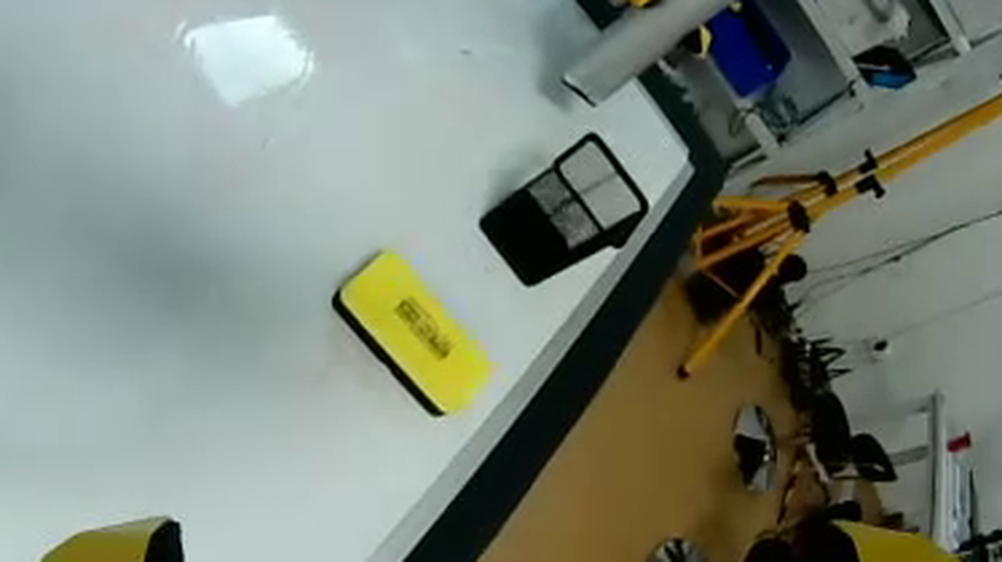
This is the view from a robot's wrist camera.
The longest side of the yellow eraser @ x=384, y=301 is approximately 10.9 cm.
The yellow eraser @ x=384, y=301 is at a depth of 35.2 cm.
